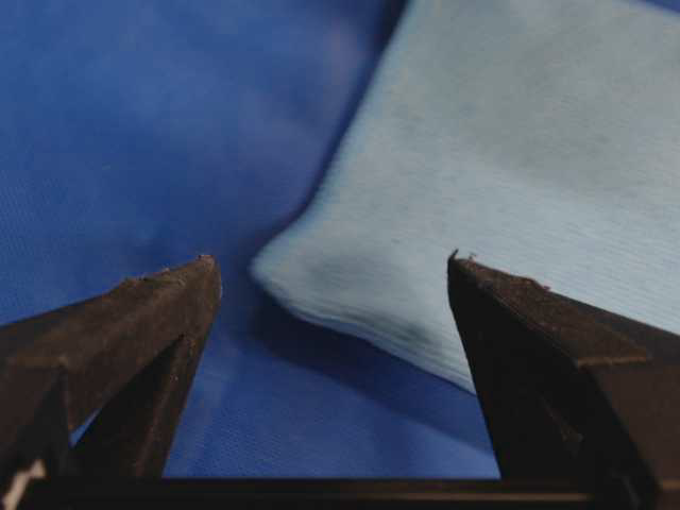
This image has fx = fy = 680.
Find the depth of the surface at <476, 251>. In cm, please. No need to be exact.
The distance from the camera to the surface at <476, 251> is 20 cm.
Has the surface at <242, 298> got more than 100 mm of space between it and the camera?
yes
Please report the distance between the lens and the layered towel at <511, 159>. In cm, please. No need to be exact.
From the lens, the layered towel at <511, 159> is about 21 cm away.
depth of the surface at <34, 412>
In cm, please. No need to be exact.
The camera sees the surface at <34, 412> at a depth of 9 cm.
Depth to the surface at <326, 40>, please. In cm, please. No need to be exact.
The distance from the camera to the surface at <326, 40> is 22 cm.
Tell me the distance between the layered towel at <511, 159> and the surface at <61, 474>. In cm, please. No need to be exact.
Measured point to point, the layered towel at <511, 159> and the surface at <61, 474> are 16 cm apart.
